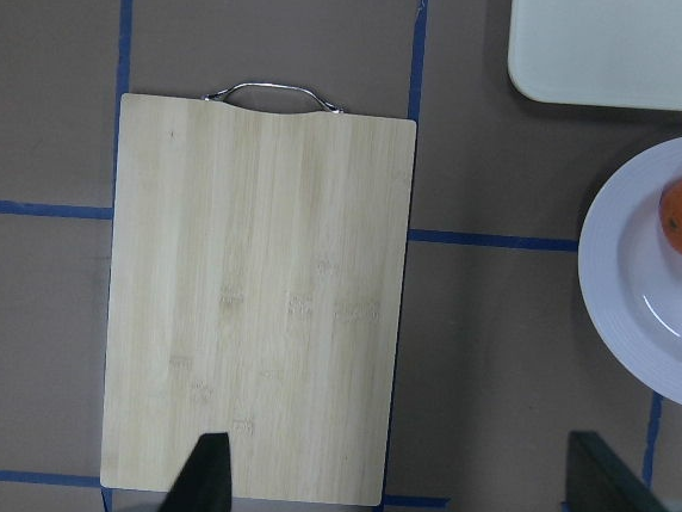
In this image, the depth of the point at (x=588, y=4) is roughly 17.6 in.
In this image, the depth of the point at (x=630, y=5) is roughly 17.7 in.
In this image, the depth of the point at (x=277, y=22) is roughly 17.9 in.
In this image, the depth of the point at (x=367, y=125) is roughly 18.0 in.
